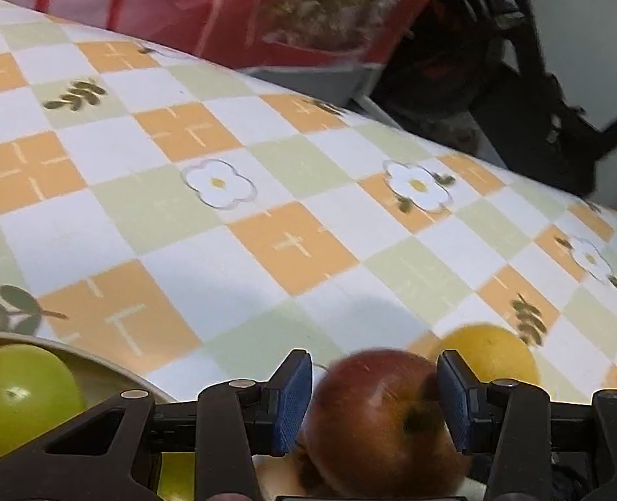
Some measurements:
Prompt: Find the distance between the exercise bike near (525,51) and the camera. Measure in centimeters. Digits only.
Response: 107.2

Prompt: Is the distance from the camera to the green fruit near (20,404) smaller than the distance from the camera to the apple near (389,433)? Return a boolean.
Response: True

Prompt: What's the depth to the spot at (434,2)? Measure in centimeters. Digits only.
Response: 117.2

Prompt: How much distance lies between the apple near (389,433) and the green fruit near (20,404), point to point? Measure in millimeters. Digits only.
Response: 114

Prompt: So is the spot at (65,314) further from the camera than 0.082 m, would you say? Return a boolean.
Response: True

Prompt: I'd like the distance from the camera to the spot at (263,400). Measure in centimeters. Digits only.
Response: 10.5

